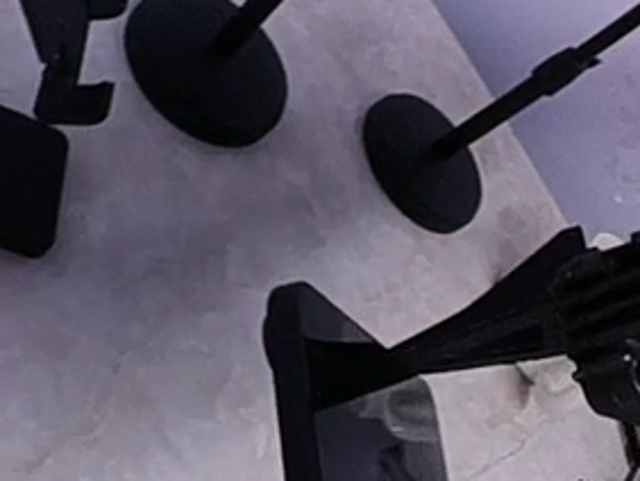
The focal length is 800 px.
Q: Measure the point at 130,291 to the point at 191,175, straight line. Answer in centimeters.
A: 8.6 cm
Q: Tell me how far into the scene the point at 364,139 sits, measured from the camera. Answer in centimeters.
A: 56.4 cm
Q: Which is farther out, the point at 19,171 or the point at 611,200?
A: the point at 611,200
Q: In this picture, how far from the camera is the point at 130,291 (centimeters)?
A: 38.1 cm
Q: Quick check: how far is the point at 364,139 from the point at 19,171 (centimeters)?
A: 27.3 cm
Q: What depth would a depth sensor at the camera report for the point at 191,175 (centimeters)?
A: 43.9 cm
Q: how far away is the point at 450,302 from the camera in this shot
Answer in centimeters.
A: 55.2 cm
